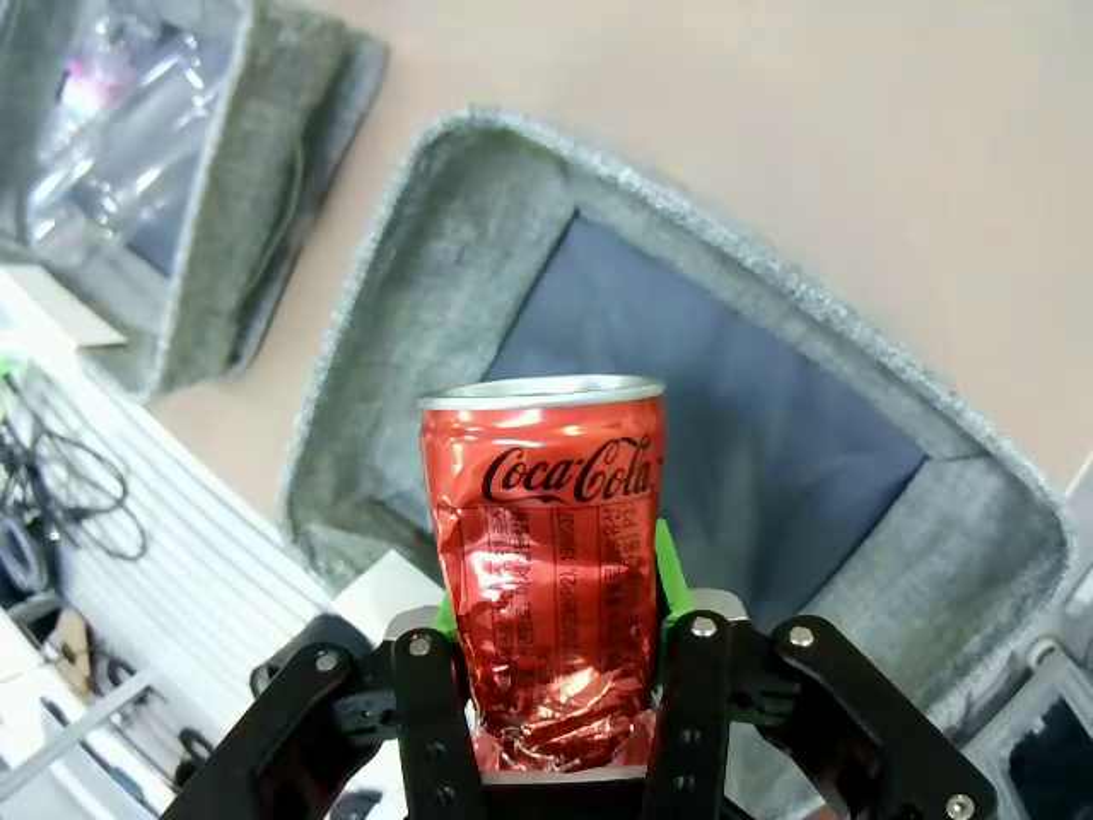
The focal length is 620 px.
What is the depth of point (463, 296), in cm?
27.7
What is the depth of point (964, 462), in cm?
23.9
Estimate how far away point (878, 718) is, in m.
0.079
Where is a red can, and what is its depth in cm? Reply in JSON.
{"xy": [540, 465], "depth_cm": 10.3}
